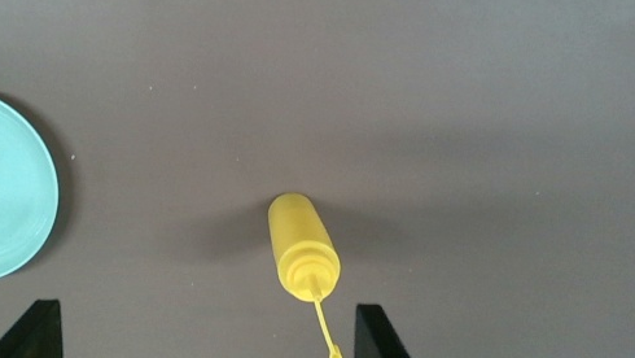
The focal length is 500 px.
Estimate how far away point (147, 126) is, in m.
0.50
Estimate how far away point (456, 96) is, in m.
0.50
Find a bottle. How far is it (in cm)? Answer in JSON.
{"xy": [303, 247], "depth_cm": 38.7}
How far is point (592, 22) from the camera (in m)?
0.49
